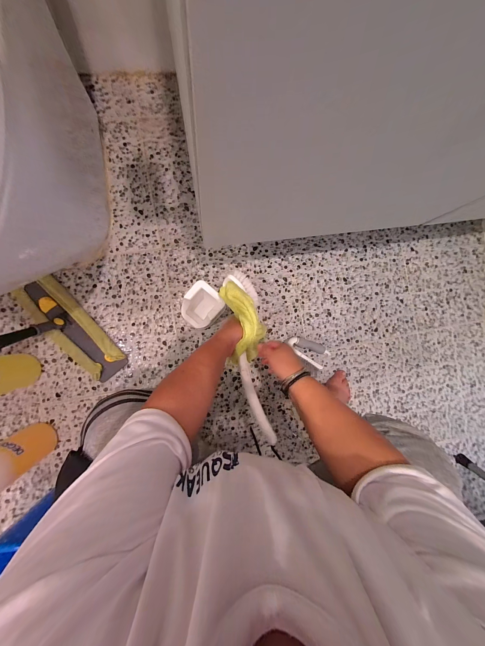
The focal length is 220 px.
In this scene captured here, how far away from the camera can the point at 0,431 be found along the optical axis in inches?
24.37

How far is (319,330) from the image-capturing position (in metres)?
0.73

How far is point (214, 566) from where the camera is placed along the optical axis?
0.15 metres

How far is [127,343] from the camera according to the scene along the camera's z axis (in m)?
0.66

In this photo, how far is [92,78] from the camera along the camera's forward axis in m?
0.64

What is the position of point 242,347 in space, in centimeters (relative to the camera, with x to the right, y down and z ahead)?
(0.0, 4.8, 44.3)

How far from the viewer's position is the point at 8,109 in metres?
0.27

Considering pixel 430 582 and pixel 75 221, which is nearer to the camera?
pixel 430 582

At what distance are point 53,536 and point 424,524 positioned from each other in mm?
298

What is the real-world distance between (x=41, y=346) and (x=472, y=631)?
868 mm

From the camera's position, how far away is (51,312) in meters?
0.60

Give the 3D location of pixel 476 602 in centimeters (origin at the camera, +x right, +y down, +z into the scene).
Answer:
(14.7, 17.6, 14.0)

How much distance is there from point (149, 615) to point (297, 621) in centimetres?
9.4

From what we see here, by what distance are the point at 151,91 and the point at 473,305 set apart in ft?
4.09

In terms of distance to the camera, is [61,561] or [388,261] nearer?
[61,561]

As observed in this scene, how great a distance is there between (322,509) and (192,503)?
11.9 cm

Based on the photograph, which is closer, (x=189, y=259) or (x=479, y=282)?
(x=189, y=259)

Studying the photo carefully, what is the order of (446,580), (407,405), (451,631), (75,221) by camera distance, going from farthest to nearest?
(407,405) → (75,221) → (446,580) → (451,631)

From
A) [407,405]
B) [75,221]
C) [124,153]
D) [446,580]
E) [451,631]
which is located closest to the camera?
[451,631]

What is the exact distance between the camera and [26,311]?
2.052 ft

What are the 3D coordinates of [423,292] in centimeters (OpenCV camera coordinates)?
(62.3, -10.5, 76.6)

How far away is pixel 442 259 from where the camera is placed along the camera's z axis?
2.539 ft

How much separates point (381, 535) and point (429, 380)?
30.21 inches
